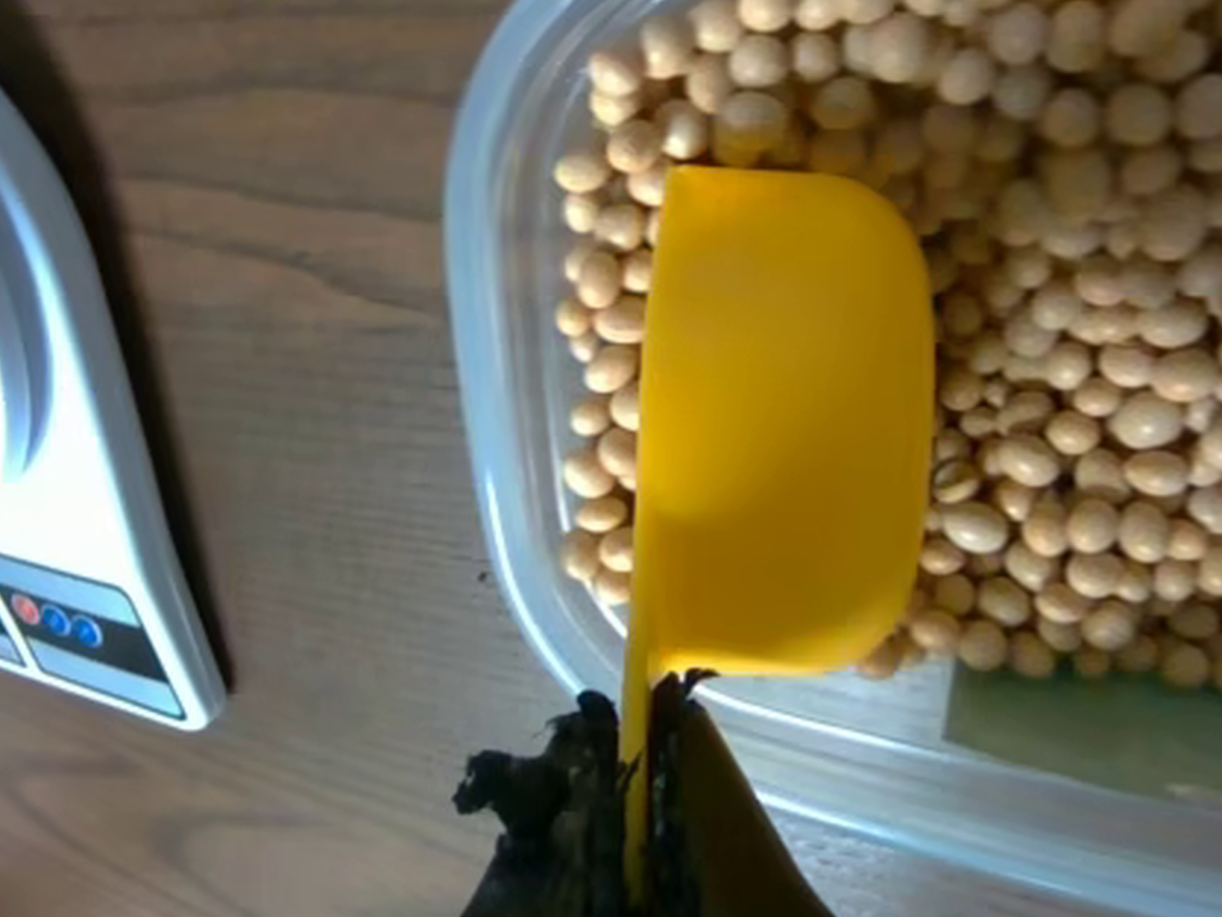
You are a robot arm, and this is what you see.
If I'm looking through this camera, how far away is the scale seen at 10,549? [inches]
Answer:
11.1 inches
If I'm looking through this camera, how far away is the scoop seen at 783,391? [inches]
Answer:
4.1 inches
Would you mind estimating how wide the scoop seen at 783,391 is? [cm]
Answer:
3.2 centimetres
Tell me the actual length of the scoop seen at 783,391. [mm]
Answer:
56 millimetres
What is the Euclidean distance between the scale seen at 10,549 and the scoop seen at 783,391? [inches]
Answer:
10.6 inches
